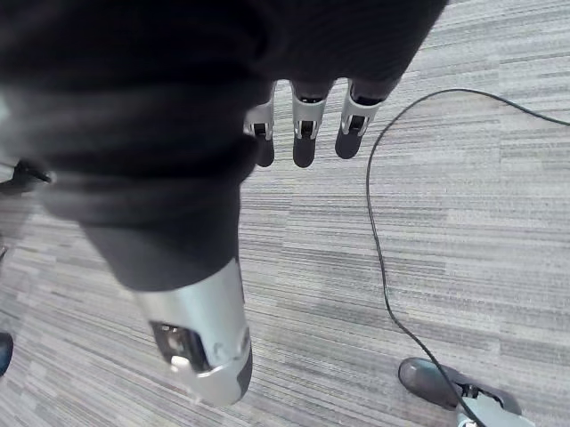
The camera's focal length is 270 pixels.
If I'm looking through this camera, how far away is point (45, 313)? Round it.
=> 117 centimetres.
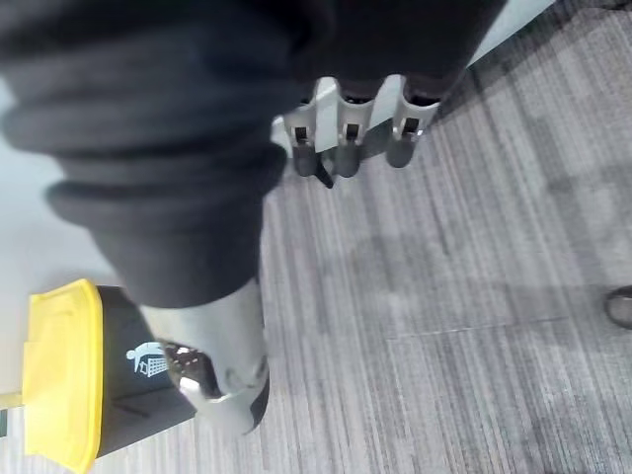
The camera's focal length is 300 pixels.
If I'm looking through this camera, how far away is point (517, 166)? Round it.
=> 53 centimetres.
